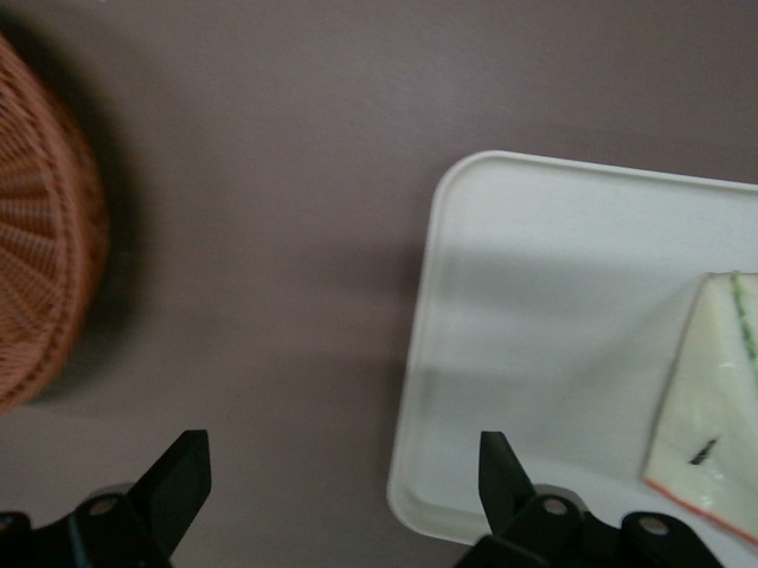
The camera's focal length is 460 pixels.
Depth-wise, along the approach, the basket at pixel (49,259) lies in front of the fingers by 16.5 cm.
To center the basket on the tool axis, the gripper moves 21.9 cm to the left and 4.7 cm up.
